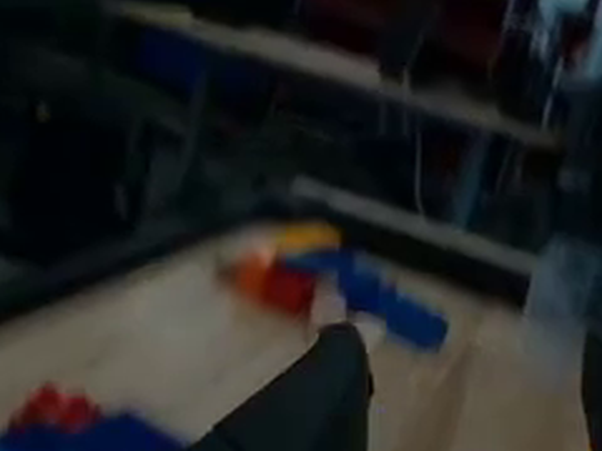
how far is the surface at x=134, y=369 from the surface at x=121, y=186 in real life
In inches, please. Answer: About 84.2 in apart.
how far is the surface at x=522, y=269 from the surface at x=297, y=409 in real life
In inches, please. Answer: About 30.8 in apart.
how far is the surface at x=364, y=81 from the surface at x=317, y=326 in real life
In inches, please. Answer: About 102.1 in apart.
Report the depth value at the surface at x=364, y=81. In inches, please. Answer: 122.8 in from the camera.
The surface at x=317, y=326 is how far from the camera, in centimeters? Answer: It's about 61.6 cm away.
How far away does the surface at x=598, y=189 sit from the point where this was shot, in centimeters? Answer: It's 56.4 cm away.
